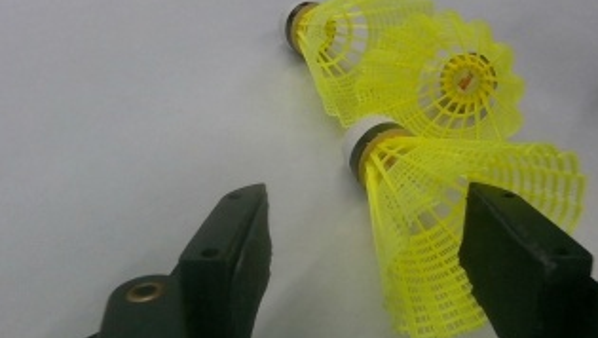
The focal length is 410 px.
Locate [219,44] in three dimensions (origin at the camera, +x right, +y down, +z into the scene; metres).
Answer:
(-0.043, -0.068, 0.233)

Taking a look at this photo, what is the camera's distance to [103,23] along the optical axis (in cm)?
23.6

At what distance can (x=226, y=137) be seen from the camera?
182 millimetres

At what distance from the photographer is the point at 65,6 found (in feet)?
0.802

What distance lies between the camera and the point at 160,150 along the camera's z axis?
173 mm

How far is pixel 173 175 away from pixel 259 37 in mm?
113

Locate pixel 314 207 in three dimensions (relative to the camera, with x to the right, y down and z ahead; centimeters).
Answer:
(0.6, 1.5, 15.9)

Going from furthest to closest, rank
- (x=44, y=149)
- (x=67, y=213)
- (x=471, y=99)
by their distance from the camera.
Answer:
(x=471, y=99)
(x=44, y=149)
(x=67, y=213)

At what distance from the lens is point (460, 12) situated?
0.295 meters

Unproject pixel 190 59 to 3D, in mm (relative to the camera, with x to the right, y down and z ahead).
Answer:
(-55, -56, 220)

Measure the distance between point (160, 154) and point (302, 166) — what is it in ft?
0.190

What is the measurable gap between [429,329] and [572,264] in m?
0.067

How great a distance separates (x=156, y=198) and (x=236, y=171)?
32mm

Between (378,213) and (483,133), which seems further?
(483,133)

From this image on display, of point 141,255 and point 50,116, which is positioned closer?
point 141,255

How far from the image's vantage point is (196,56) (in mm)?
223

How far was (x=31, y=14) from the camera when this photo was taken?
23.6 cm

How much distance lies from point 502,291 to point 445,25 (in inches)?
4.56

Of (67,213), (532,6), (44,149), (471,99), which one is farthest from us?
(532,6)

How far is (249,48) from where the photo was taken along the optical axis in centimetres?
23.3

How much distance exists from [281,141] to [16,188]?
100 millimetres

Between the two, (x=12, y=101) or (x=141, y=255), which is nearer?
(x=141, y=255)

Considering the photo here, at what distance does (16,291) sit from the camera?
128mm
